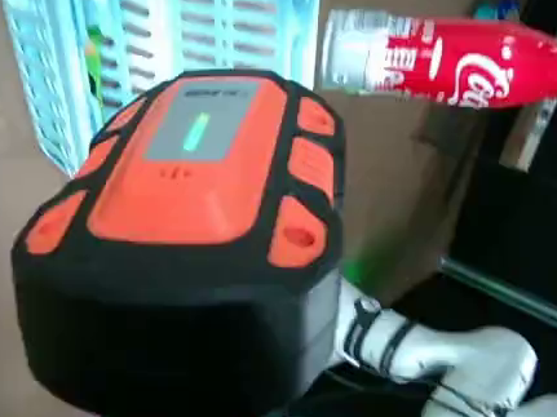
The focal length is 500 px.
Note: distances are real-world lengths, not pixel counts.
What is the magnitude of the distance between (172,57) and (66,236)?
1.643 feet

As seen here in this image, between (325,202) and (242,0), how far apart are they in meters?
0.416

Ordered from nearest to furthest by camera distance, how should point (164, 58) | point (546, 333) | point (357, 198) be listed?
point (164, 58)
point (357, 198)
point (546, 333)

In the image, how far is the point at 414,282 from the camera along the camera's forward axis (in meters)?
1.435

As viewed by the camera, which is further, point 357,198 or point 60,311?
point 357,198

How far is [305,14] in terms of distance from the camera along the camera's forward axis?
1.436 ft

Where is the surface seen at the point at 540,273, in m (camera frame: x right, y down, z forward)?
(0.700, 0.175, 1.401)

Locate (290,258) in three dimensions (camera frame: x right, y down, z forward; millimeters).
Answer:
(2, 8, 83)

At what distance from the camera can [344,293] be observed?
0.981 metres

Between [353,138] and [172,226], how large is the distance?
2.786ft

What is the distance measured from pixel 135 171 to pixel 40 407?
61.8cm

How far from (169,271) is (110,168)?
3.7 cm

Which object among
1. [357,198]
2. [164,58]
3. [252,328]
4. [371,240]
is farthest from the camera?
[371,240]

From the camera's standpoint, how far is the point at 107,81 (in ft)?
1.664

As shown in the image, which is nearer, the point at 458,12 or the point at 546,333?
the point at 458,12

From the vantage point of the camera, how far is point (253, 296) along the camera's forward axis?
0.250ft

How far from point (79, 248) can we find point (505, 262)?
1532 mm

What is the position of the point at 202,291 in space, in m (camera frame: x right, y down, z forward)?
(-0.012, 0.013, 0.076)

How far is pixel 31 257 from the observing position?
0.082m

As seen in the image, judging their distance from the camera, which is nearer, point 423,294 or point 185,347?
point 185,347

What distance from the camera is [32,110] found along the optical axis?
451 mm

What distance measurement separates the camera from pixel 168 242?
84 mm

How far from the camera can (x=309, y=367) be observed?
0.085 meters
